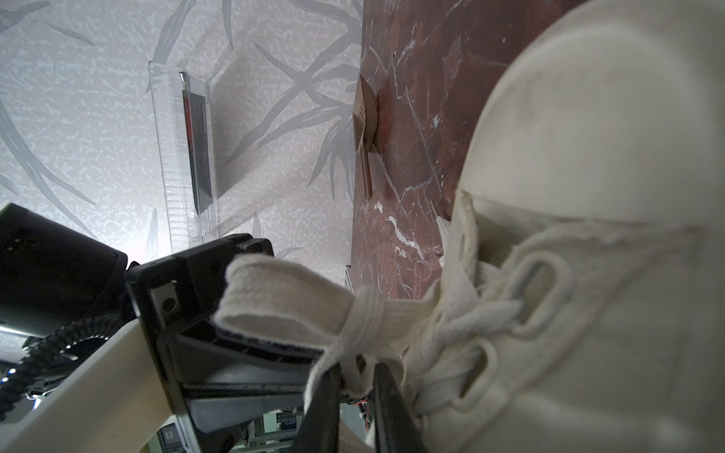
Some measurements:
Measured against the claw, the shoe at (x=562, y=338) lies right.
